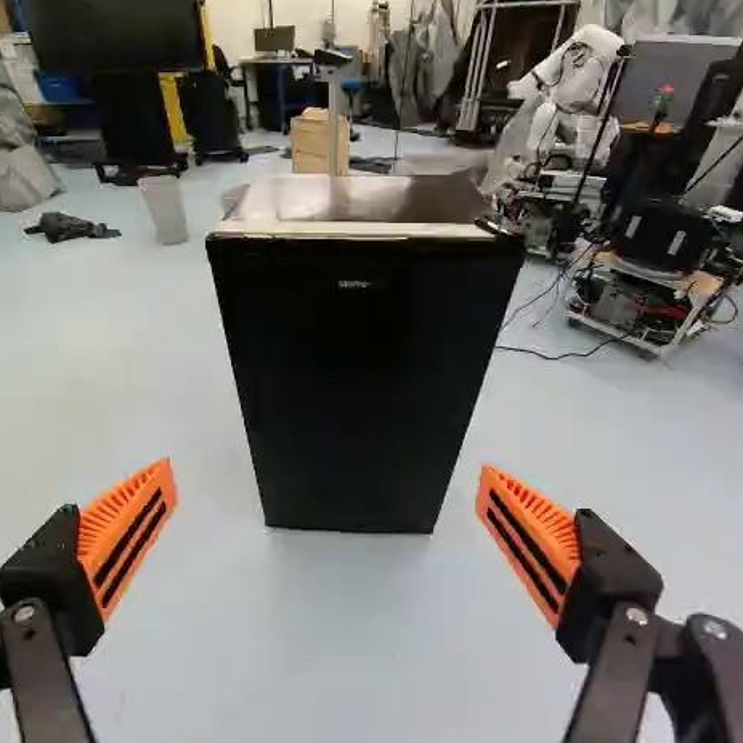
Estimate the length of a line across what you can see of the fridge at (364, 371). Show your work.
Physical size ≈ 84.9 cm
Edge pixels: (363, 174), (366, 531)
Apparent size = sqrt((366 - 363)^2 + (531 - 174)^2) = 357 px
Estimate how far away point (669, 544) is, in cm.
101.8
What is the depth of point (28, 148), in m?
3.566
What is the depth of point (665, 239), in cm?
139.2
